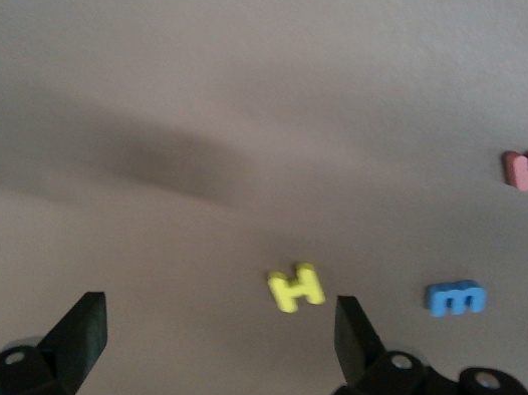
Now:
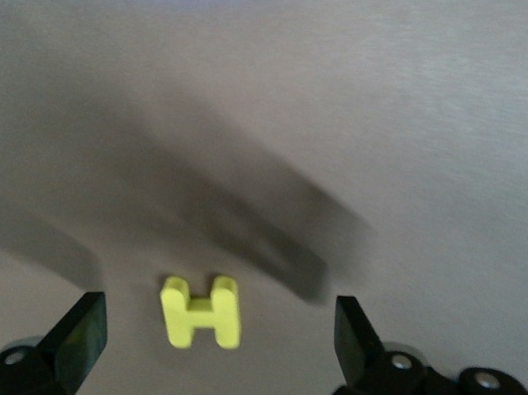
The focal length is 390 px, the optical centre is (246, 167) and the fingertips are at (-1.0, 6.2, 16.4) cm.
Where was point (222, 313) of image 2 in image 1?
[309, 285]
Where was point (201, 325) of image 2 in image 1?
[296, 295]
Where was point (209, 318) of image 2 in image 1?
[301, 289]
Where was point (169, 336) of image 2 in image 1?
[279, 306]
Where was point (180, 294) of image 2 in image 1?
[280, 279]
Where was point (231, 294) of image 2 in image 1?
[312, 272]
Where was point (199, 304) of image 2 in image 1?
[293, 282]
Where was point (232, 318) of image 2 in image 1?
[315, 286]
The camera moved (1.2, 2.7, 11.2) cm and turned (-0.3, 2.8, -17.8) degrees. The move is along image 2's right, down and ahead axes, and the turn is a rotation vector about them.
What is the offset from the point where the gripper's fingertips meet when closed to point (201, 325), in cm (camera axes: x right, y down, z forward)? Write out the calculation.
Match in image 1: (296, 295)
Lens distortion: small
Without the rotation = (296, 295) rotated by (0.3, -2.8, 17.8) degrees = (236, 299)
Shift in x = 236 - 201 = 35 px
Pixels from centre = 236 - 246 = -10 px
Depth = (focal length * move right - pixels from centre * move ahead) / shift = (390 * 1.2 - (-10) * 11.2) / 35 = (468 - (-112)) / 35 = 580 / 35 = 16.6 cm
Right of the camera = (x - centre x) * depth / focal length = (201 - 246) * 16.6 / 390 = -1.9 cm
Down from the camera = (y - centre y) * depth / focal length = (325 - 167) * 16.6 / 390 = 6.7 cm
Offset = (right, down, depth) - fingertips = (-1.9, 6.7, 16.6) - (-1.0, 6.2, 16.4) = (-0.9, 0.5, 0.2) cm
Between the fingers? yes
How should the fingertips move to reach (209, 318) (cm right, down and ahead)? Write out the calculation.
Match in image 1: (301, 289)
Lens distortion: small
Without the rotation = (301, 289) rotated by (0.3, -2.8, 17.8) degrees = (243, 294)
Shift in x = 243 - 209 = 34 px
Pixels from centre = 243 - 246 = -3 px
Depth = (focal length * move right - pixels from centre * move ahead) / shift = (390 * 1.2 - (-3) * 11.2) / 34 = (468 - (-33.6)) / 34 = 501.6 / 34 = 14.8 cm
Right of the camera = (x - centre x) * depth / focal length = (209 - 246) * 14.8 / 390 = -1.4 cm
Down from the camera = (y - centre y) * depth / focal length = (318 - 167) * 14.8 / 390 = 5.7 cm
Offset = (right, down, depth) - fingertips = (-1.4, 5.7, 14.8) - (-1.0, 6.2, 16.4) = (-0.4, -0.5, -1.6) cm
Between the fingers? yes
